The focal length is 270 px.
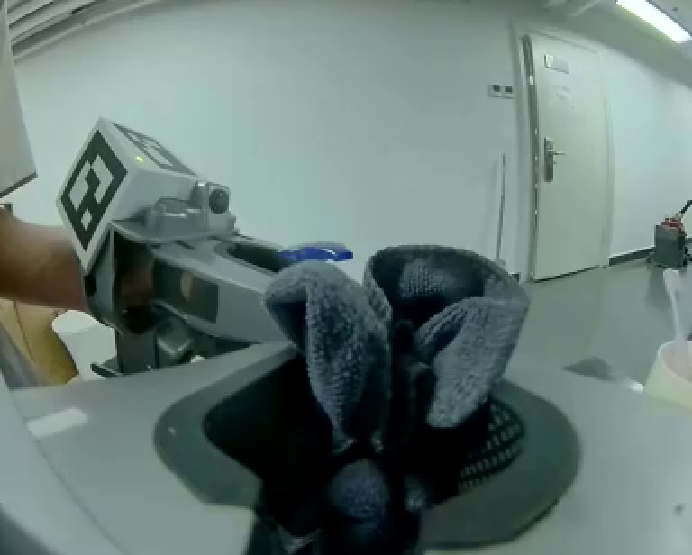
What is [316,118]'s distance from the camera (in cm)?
153.2

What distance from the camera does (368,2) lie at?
126.2cm

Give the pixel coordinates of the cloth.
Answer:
(402, 350)

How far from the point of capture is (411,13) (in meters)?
1.292

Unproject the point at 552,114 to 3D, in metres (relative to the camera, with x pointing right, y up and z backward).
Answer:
(1.629, 1.200, -1.527)

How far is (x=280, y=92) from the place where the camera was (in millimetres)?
1469

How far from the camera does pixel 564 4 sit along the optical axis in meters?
1.145

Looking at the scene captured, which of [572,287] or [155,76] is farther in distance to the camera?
[572,287]

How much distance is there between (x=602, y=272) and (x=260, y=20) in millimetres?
3455

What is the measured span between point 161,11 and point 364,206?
7.055ft

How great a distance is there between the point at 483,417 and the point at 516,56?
2476 mm

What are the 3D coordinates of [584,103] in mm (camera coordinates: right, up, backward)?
(2049, 1367, -1498)

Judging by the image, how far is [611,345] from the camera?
1080 millimetres

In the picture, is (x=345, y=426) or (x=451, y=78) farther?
(x=451, y=78)

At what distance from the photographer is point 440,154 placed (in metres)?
1.630

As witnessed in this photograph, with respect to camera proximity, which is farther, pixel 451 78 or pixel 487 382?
pixel 451 78

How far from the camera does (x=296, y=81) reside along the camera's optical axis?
1.449 m

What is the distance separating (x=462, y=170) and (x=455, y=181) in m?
0.095
